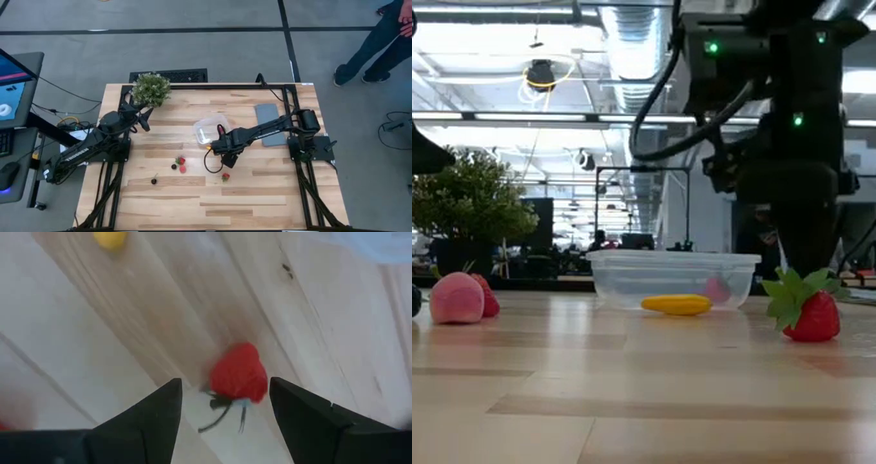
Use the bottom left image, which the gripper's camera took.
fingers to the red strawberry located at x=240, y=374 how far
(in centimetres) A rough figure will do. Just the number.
2
